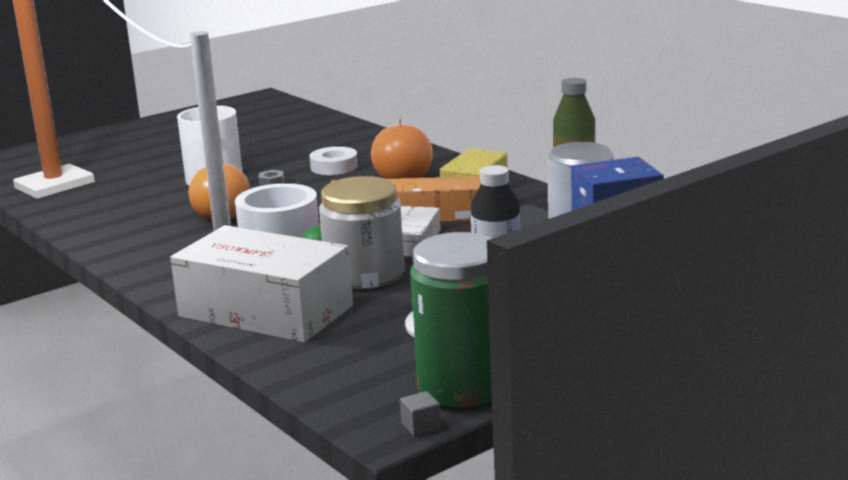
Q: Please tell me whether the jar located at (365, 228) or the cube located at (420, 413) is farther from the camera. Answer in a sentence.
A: The jar is the farther one.
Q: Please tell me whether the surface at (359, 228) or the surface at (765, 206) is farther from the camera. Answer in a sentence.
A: The surface at (359, 228) is the farther one.
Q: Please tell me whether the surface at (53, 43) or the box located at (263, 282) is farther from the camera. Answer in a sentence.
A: The surface at (53, 43) is the farther one.
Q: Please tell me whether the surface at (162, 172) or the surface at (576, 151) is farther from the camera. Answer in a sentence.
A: The surface at (162, 172) is the farther one.
